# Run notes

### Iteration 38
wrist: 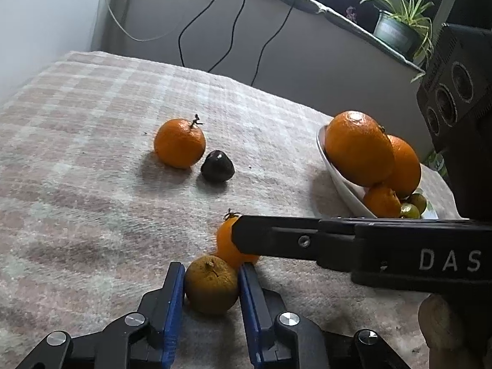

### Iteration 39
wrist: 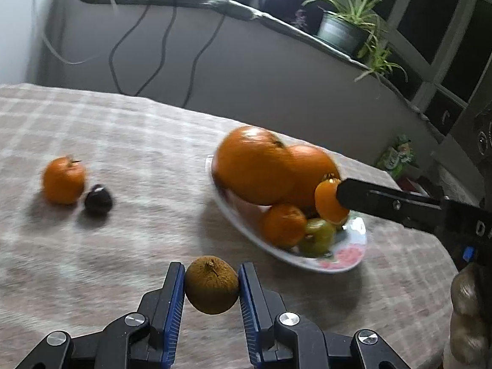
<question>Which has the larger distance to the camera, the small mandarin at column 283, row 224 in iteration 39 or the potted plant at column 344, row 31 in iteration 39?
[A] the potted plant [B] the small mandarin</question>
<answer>[A] the potted plant</answer>
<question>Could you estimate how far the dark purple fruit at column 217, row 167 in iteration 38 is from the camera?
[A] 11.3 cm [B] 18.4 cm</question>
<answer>[B] 18.4 cm</answer>
